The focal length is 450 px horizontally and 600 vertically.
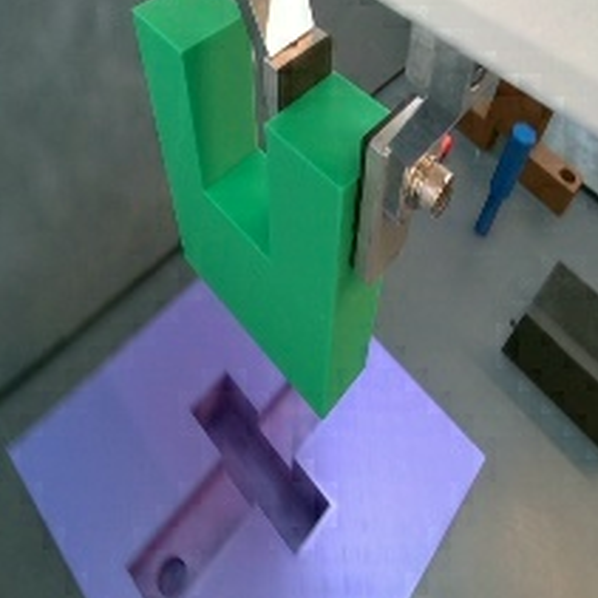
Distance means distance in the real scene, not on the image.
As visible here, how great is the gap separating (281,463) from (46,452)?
15.7cm

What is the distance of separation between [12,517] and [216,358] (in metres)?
0.169

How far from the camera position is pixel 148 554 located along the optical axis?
0.281 metres

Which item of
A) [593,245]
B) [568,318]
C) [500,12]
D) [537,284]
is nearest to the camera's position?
[500,12]

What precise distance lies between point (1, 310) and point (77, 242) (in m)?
0.070

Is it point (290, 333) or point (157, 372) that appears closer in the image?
point (290, 333)

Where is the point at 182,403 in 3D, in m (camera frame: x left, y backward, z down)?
(0.082, -0.312, 0.055)

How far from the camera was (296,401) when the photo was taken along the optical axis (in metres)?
0.343

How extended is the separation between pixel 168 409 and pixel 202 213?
152 millimetres

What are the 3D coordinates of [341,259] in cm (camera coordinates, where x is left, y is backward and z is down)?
(-1.3, -13.7, -0.9)

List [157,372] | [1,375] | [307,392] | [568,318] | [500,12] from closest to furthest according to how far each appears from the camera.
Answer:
[500,12] < [307,392] < [157,372] < [1,375] < [568,318]

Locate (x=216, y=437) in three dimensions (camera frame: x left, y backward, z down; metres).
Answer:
(0.064, -0.346, 0.081)

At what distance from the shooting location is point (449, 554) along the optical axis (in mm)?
333

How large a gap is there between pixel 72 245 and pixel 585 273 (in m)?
0.514

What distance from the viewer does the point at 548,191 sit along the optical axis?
508 millimetres

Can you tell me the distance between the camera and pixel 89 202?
38.6 centimetres

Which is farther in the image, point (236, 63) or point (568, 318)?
point (568, 318)

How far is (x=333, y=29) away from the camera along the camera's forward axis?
52.8 centimetres

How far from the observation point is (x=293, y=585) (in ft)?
0.873

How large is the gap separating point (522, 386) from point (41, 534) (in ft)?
1.332

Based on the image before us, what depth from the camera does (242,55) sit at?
16.8 cm

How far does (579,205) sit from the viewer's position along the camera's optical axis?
20.57 inches

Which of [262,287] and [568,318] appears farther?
[568,318]
